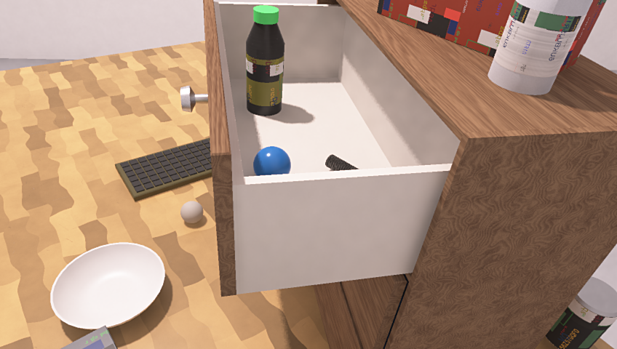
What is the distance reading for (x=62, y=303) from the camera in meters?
0.62

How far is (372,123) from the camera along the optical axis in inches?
21.24

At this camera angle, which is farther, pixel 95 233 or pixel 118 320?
pixel 95 233

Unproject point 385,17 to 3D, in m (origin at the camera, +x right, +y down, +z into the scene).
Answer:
(0.085, -0.173, 0.459)

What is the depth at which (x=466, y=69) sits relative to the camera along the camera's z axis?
36.0 cm

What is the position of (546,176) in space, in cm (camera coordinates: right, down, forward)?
(17.5, 0.1, 30.7)

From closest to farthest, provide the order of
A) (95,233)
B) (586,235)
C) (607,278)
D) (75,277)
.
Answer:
(586,235) < (75,277) < (95,233) < (607,278)

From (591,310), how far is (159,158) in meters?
0.85

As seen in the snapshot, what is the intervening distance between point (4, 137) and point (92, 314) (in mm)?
601

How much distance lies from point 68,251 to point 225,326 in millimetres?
323

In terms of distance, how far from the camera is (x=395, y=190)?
0.30m

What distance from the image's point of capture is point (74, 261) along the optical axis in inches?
26.37

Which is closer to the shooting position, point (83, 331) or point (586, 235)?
point (586, 235)

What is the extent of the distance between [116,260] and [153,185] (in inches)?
8.12

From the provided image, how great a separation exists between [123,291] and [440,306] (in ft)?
1.68

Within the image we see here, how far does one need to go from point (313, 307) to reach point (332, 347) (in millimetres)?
92

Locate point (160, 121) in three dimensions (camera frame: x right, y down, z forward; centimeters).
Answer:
(-38.8, -13.8, 109.2)

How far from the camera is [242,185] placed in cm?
26.7

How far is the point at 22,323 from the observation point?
62.1 cm

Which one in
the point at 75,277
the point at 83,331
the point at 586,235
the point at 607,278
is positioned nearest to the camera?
the point at 586,235

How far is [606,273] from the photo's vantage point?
1.97 metres

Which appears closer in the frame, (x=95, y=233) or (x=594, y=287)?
(x=594, y=287)

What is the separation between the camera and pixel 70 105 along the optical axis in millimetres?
1117
